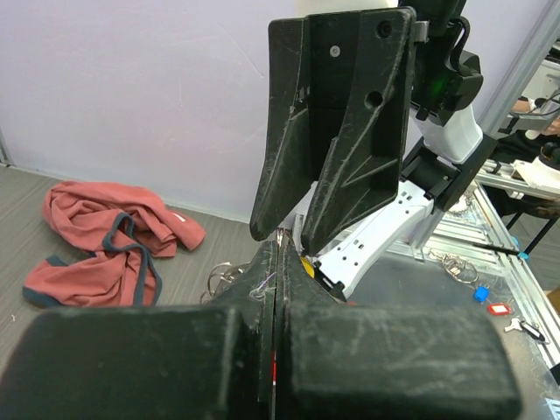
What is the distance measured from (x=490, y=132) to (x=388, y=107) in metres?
0.560

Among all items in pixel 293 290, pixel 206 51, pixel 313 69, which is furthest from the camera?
pixel 206 51

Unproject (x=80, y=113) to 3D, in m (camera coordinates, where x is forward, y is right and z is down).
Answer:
(0.723, -0.426, -0.209)

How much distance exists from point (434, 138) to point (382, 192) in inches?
10.17

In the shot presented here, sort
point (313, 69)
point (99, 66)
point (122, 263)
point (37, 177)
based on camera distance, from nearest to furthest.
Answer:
1. point (313, 69)
2. point (122, 263)
3. point (99, 66)
4. point (37, 177)

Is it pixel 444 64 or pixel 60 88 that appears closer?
pixel 444 64

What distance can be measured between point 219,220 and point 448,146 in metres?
0.491

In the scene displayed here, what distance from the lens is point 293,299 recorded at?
86 millimetres

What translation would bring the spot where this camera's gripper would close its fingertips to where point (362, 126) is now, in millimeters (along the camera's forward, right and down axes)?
(16, 42, -58)

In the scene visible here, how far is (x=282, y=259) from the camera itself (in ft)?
0.400

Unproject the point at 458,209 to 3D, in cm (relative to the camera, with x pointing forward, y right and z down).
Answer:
(97.2, 50.7, -0.5)

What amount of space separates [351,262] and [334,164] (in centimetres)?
34.8

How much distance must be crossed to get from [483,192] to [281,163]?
110.6 centimetres

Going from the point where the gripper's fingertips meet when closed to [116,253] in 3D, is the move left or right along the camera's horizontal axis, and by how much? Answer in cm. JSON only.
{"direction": "left", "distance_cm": 27.3}

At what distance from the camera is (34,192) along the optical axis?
717 millimetres

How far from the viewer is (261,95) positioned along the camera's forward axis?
654mm

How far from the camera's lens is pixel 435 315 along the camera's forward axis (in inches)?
1.37

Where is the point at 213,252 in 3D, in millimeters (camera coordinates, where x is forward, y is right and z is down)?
(686, -132, 82)

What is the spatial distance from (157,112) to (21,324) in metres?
0.441

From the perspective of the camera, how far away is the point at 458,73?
27.3 cm

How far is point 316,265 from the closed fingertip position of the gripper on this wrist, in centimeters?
35.8

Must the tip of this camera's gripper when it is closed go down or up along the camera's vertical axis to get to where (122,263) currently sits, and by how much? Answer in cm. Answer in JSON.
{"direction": "down", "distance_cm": 7.1}

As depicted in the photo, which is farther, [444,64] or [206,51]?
[206,51]

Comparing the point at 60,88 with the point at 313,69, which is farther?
the point at 60,88

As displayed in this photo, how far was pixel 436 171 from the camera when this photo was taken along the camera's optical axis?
50.6cm

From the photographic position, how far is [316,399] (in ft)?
0.099

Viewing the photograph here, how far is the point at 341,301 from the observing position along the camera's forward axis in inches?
18.73
